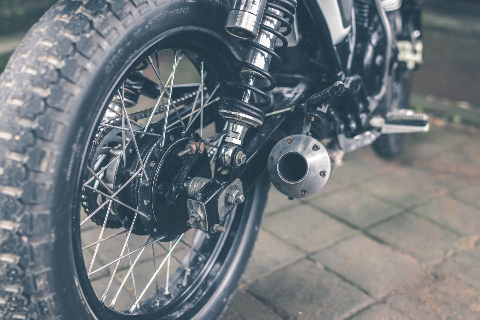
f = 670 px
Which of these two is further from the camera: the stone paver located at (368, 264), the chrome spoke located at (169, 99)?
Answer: The stone paver
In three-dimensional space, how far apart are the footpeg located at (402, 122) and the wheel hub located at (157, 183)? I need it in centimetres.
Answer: 59.6 cm
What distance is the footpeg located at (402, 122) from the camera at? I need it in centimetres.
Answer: 134.1 cm
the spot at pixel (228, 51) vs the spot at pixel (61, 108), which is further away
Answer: The spot at pixel (228, 51)
